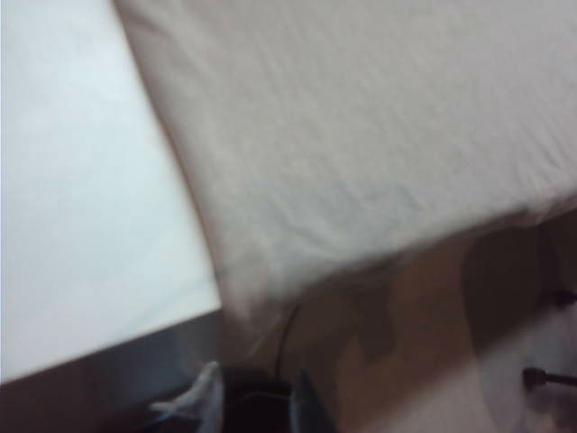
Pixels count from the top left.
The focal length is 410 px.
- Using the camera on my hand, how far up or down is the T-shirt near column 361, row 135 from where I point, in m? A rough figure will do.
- 0.01 m up
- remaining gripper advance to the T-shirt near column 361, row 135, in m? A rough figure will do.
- 0.15 m
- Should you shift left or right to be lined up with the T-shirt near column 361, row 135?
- right
